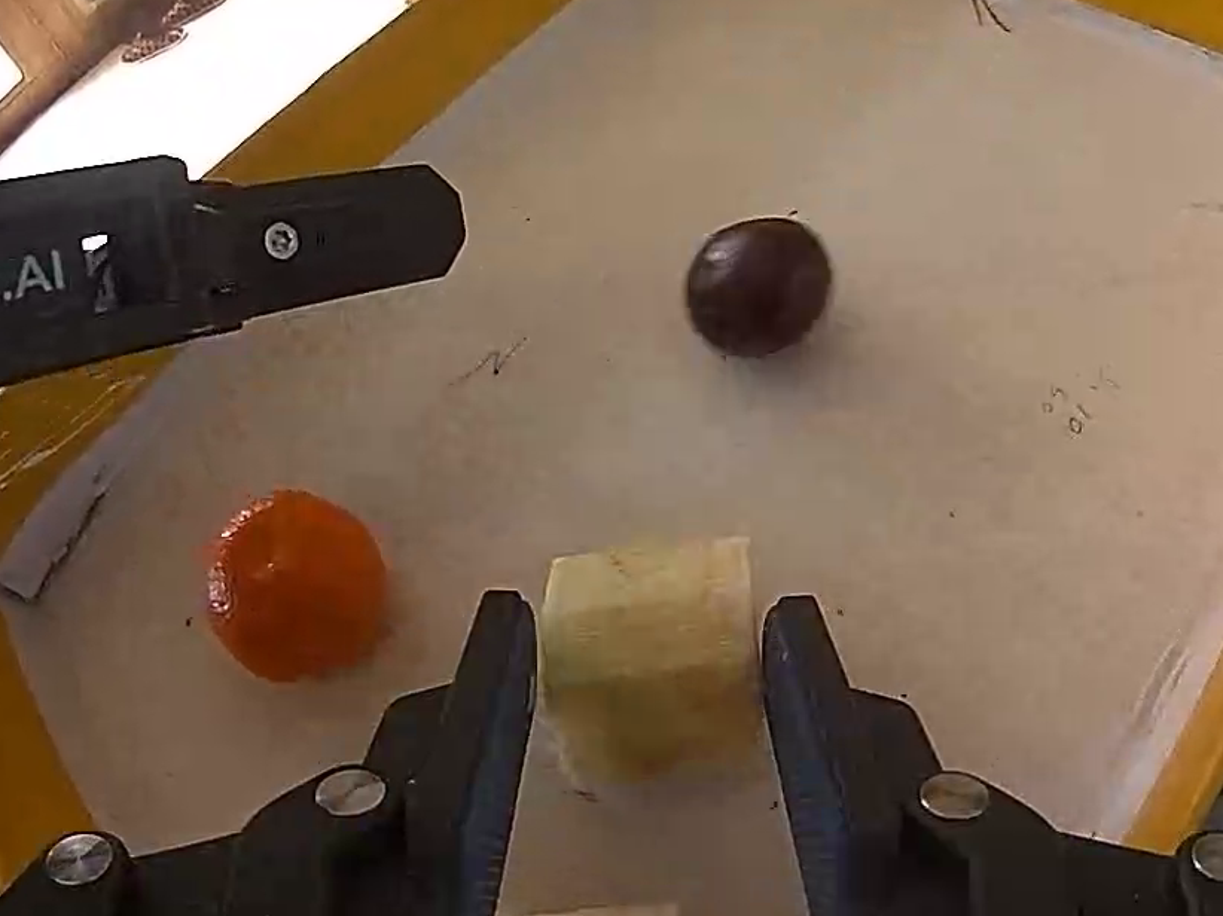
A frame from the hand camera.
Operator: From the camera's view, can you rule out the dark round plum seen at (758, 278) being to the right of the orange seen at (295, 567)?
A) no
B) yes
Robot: A
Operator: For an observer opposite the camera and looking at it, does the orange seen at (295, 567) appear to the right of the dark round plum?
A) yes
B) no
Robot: A
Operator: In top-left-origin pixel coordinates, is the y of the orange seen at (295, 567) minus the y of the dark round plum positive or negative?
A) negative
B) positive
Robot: B
